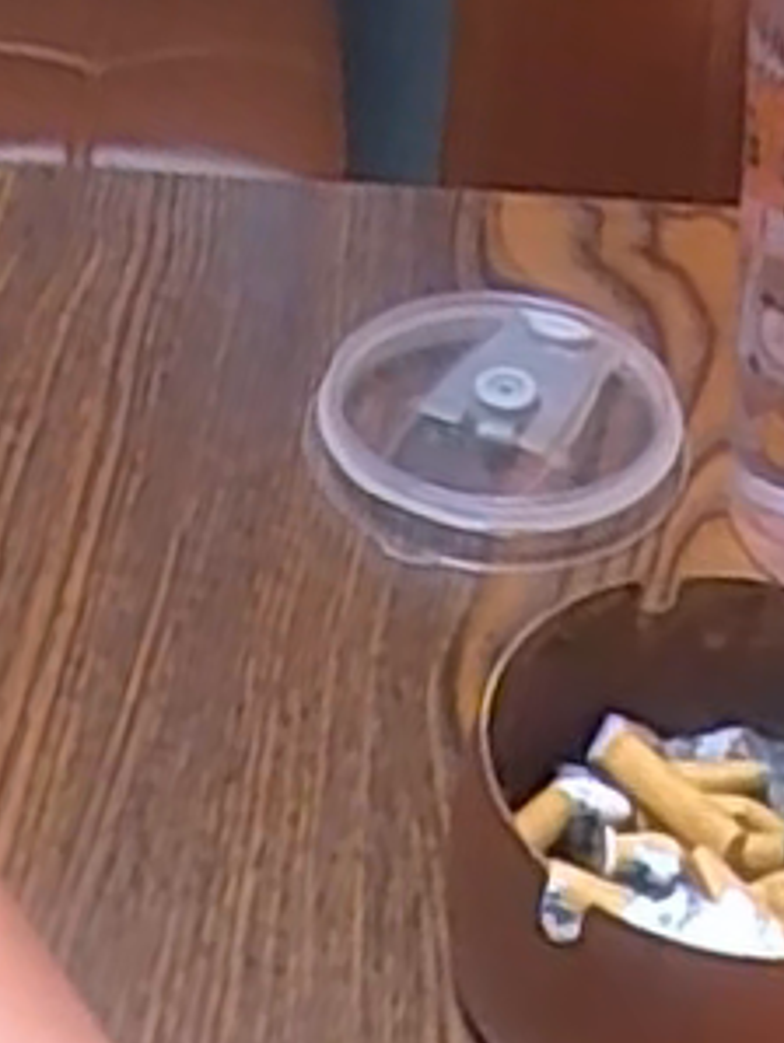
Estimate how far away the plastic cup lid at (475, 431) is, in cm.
45.8
